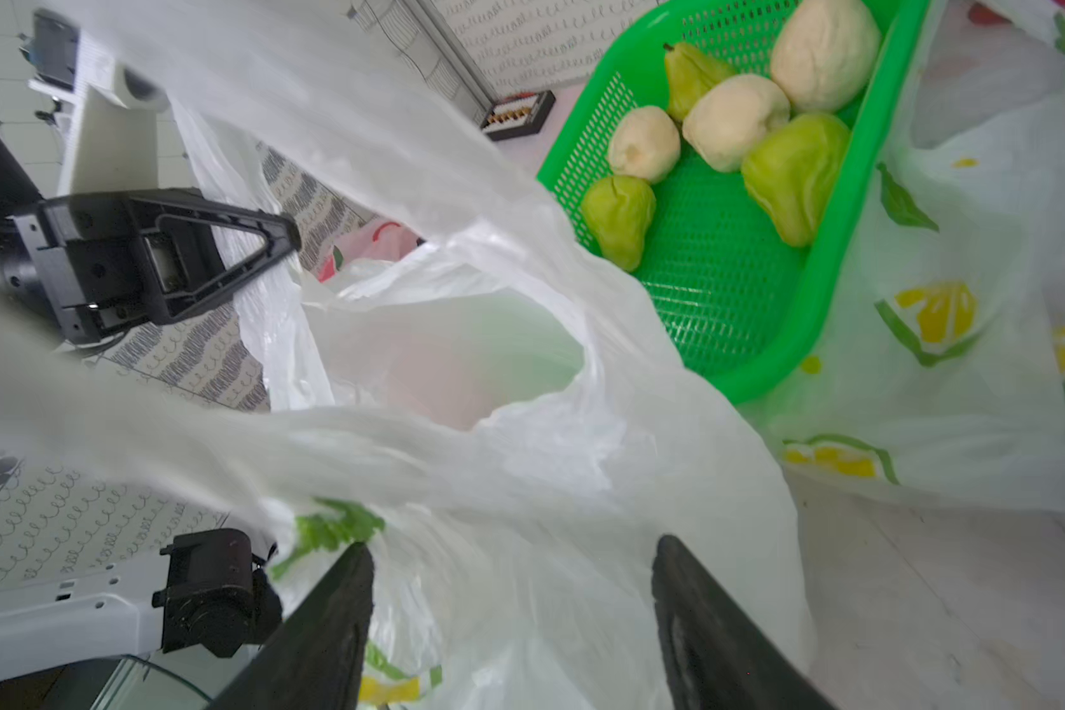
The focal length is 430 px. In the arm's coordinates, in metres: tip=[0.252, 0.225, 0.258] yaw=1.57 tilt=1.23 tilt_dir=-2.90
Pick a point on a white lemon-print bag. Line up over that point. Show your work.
White lemon-print bag: at (955, 390)
Where the gripper would land: (740, 651)
Gap right in the picture ≈ 0.142 m
Gap up in the picture ≈ 0.092 m
Picture right, in the arm's axes = (cos(yaw), sin(yaw)) = (cos(1.57), sin(1.57)) = (0.001, 1.000)
Picture up, in the arm's axes = (-sin(yaw), cos(yaw)) = (-1.000, 0.001)
Move = gap right × picture right + gap up × picture up = 0.142 × (0.001, 1.000) + 0.092 × (-1.000, 0.001) = (-0.092, 0.142) m
Target = tip + move = (0.252, 0.225) + (-0.092, 0.142) = (0.160, 0.367) m
Length of the move = √((-0.092)² + 0.142²) = 0.169 m
Lined up before the move (within 0.02 m)? 0.169 ≥ 0.02, so no
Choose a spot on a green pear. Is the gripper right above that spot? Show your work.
Green pear: at (697, 72)
Where the gripper would land: (740, 651)
Gap right in the picture ≈ 0.111 m, after correcting for the viewing angle (in raw pixels, the point is left of the landing spot)
Gap up in the picture ≈ 0.405 m
Picture right, in the arm's axes = (cos(yaw), sin(yaw)) = (cos(1.57), sin(1.57)) = (0.001, 1.000)
Picture up, in the arm's axes = (-sin(yaw), cos(yaw)) = (-1.000, 0.001)
Move = gap right × picture right + gap up × picture up = 0.111 × (0.001, 1.000) + 0.405 × (-1.000, 0.001) = (-0.405, 0.111) m
Target = tip + move = (0.252, 0.225) + (-0.405, 0.111) = (-0.153, 0.336) m
Length of the move = √((-0.405)² + 0.111²) = 0.420 m
Lined up (within 0.02 m)? 0.420 ≥ 0.02, so no
